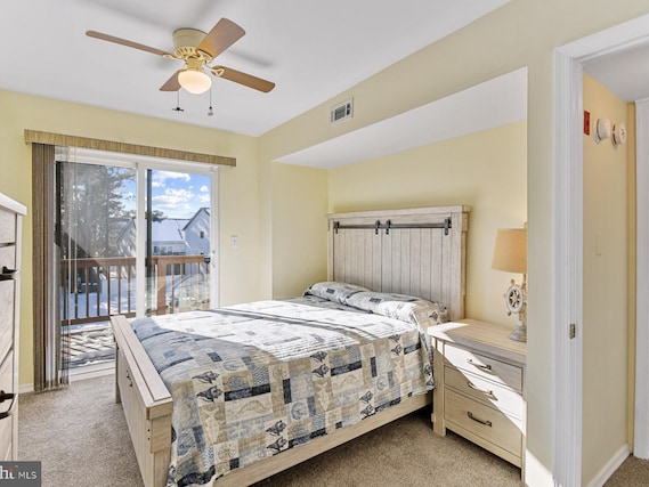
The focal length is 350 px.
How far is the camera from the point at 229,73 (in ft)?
6.99

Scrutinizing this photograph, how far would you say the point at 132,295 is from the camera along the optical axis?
3.62m

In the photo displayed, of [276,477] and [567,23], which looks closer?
[567,23]

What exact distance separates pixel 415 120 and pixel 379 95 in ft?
1.10

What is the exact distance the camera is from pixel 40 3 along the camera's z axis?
188 cm

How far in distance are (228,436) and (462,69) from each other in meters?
2.33

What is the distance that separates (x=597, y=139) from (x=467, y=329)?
1.35m

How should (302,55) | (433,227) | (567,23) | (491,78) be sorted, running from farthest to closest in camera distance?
(433,227) > (302,55) > (491,78) > (567,23)

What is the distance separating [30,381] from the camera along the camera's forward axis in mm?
3054

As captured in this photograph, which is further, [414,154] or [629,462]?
[414,154]

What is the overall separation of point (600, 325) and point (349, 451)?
1625 mm

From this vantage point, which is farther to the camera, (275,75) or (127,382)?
(275,75)

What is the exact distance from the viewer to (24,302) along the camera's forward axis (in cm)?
301

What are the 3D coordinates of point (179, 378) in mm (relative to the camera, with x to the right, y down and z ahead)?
(-675, 628, 1643)

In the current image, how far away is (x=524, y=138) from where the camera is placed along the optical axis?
2.46 m

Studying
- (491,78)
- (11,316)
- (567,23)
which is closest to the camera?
(11,316)

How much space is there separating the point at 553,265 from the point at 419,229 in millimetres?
1498

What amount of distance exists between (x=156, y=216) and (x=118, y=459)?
2299 mm

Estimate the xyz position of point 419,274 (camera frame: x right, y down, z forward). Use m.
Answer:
(0.84, 0.27, 3.11)

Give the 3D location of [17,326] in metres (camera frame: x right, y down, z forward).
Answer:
(-1.12, 0.31, 1.30)

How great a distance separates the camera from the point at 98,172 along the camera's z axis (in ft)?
11.2

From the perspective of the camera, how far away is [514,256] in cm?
209

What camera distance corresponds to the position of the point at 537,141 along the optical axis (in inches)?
67.2
